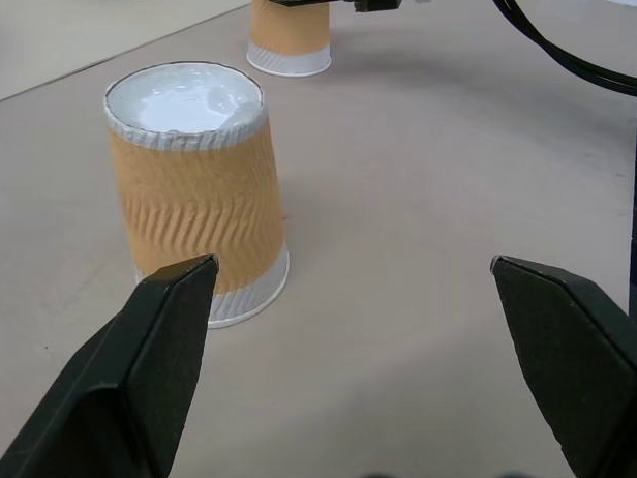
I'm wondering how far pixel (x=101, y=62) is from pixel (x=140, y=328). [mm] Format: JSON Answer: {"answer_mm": 346}
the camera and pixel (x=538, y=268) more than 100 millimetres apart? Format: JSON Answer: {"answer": false}
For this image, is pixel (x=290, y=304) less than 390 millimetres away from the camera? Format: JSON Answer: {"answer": true}
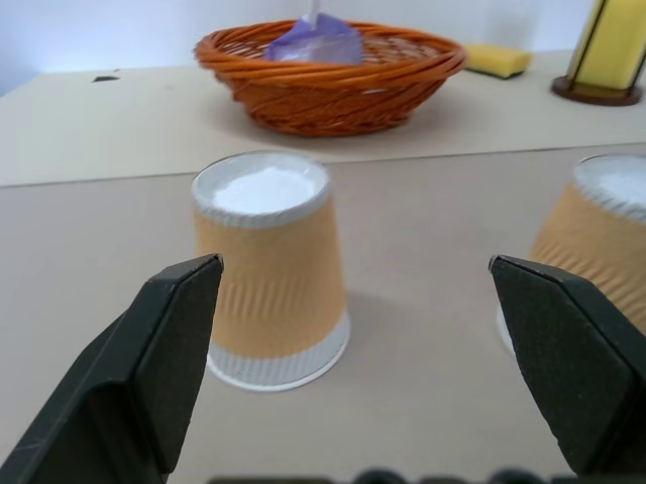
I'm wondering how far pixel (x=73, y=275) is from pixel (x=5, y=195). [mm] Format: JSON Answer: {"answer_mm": 143}
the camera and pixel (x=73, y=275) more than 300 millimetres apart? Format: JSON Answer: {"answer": false}
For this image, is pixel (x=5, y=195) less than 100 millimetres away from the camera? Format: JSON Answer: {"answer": false}
